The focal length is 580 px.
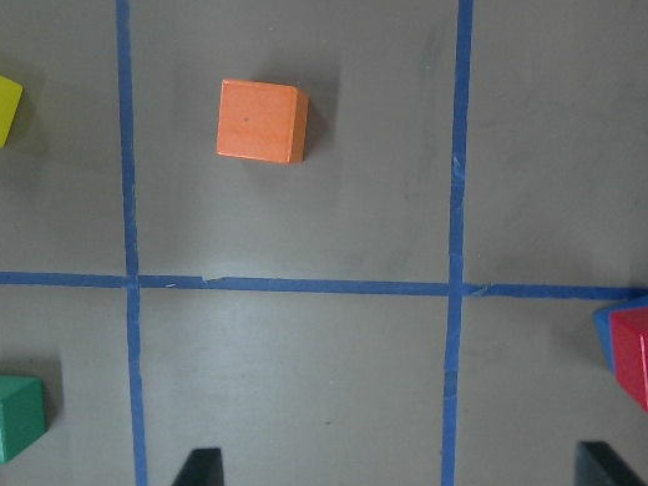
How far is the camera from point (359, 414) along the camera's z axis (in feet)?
1.459

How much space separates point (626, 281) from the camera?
40.4cm

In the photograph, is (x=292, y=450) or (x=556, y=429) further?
(x=292, y=450)

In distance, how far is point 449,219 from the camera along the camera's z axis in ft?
1.359

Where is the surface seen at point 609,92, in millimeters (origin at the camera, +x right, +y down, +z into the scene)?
(195, -103, 387)

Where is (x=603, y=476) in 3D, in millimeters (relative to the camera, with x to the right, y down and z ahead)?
(62, 52, 125)

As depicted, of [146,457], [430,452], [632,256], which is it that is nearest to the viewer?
[632,256]

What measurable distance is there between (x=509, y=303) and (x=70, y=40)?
37.2cm

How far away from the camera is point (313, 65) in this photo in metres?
0.411

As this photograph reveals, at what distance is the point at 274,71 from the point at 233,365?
22.3 centimetres

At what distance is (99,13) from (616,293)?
42.2 cm

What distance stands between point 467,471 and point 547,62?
1.006 ft

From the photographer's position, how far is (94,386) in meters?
0.470

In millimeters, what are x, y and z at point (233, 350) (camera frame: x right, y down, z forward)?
(-69, 83, 450)

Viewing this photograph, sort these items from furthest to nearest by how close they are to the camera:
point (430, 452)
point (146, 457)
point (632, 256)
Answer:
point (146, 457)
point (430, 452)
point (632, 256)

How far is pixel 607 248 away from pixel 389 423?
0.206m

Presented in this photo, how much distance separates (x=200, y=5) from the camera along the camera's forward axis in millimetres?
415

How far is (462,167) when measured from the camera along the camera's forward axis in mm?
408

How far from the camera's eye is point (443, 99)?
403mm

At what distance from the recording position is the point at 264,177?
16.83 inches

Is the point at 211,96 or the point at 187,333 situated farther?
the point at 187,333

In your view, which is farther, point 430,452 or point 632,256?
point 430,452

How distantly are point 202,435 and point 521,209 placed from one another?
0.988 ft
